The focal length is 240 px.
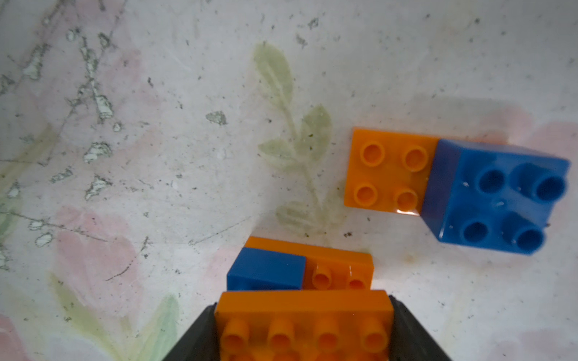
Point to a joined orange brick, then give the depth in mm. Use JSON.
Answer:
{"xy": [389, 170], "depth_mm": 96}

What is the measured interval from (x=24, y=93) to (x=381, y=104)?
174 mm

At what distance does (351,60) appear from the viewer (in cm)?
9.7

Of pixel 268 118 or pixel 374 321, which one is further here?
pixel 268 118

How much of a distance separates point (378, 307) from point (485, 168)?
5.4 cm

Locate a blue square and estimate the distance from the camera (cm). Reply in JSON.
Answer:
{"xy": [265, 271], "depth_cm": 10.7}

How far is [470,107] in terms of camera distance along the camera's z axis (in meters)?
0.09

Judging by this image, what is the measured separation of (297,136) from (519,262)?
0.386 ft

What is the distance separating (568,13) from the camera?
0.08 metres

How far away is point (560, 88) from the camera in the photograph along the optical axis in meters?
0.09

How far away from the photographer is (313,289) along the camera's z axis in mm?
116

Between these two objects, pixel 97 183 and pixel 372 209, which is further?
pixel 97 183

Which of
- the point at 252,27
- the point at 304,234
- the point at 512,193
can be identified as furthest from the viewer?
the point at 304,234

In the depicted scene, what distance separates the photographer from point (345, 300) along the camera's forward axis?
0.282 ft

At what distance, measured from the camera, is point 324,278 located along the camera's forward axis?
0.12 meters

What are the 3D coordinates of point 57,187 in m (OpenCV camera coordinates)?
(-0.129, 0.004, 0.142)

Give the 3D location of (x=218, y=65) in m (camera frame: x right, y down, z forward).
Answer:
(-0.030, -0.047, 0.107)

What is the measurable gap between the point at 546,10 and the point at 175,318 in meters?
0.23

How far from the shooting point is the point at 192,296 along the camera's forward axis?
14.9 centimetres

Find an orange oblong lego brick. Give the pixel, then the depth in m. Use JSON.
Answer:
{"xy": [302, 341], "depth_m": 0.085}
